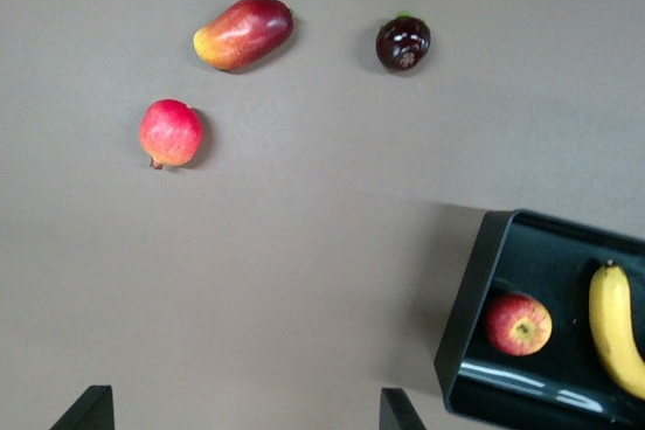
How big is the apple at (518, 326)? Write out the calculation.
Physical size ~ 7.4 cm
Opposite edges: (518, 292), (518, 355)
Apparent size = 355 - 292 = 63 px
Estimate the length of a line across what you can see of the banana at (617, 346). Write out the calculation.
Physical size ~ 15.6 cm
Opposite edges: (602, 266), (626, 391)
Apparent size = sqrt((626 - 602)**2 + (391 - 266)**2) = 127 px
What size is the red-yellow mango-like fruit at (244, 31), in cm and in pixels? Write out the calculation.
Physical size ~ 11.6 cm
Opposite edges: (203, 60), (285, 5)
Apparent size = sqrt((285 - 203)**2 + (60 - 5)**2) = 99 px
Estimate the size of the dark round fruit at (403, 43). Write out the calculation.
Physical size ~ 5.7 cm
Opposite edges: (384, 24), (419, 60)
Apparent size = sqrt((419 - 384)**2 + (60 - 24)**2) = 50 px
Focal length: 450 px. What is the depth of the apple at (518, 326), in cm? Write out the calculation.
Distance = focal length * physical size / apparent size = 450 * 7.4 / 63 = 52.9 cm
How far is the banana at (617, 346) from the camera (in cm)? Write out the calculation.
Distance = focal length * physical size / apparent size = 450 * 15.6 / 127 = 55.3 cm
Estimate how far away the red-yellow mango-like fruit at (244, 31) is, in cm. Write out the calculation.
Distance = focal length * physical size / apparent size = 450 * 11.6 / 99 = 52.7 cm
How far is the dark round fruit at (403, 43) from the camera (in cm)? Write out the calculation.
Distance = focal length * physical size / apparent size = 450 * 5.7 / 50 = 51.3 cm
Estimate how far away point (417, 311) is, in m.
0.600
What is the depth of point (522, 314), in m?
0.517
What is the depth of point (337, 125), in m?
0.575
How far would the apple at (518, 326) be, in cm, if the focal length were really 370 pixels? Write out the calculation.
Distance = focal length * physical size / apparent size = 370 * 7.4 / 63 = 43.5 cm
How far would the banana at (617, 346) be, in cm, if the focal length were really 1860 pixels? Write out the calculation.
Distance = focal length * physical size / apparent size = 1860 * 15.6 / 127 = 228.5 cm
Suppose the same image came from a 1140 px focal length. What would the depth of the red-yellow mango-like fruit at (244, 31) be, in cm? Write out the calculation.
Distance = focal length * physical size / apparent size = 1140 * 11.6 / 99 = 133.6 cm
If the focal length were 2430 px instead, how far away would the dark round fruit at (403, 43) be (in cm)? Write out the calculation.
Distance = focal length * physical size / apparent size = 2430 * 5.7 / 50 = 277.0 cm
